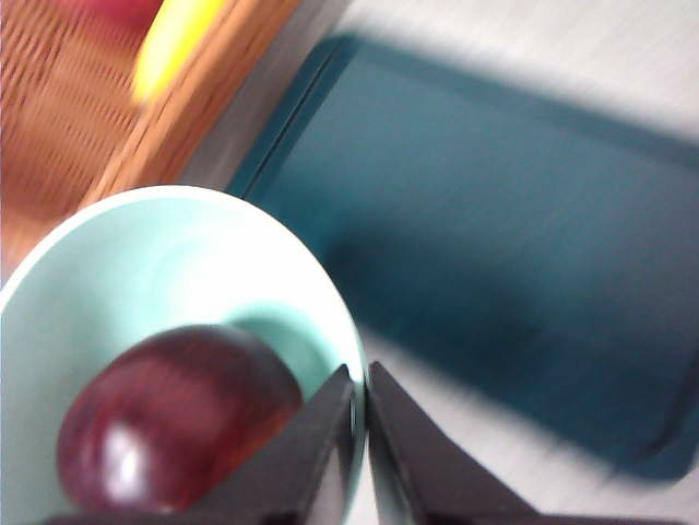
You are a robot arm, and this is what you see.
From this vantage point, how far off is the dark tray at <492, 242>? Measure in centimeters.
25.3 cm
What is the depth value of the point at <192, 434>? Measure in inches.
4.8 in
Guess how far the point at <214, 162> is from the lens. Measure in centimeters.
31.0 cm
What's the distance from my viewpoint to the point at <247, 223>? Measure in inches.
5.8 in
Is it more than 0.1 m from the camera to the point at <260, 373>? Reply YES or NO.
YES
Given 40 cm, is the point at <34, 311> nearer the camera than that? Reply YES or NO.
YES
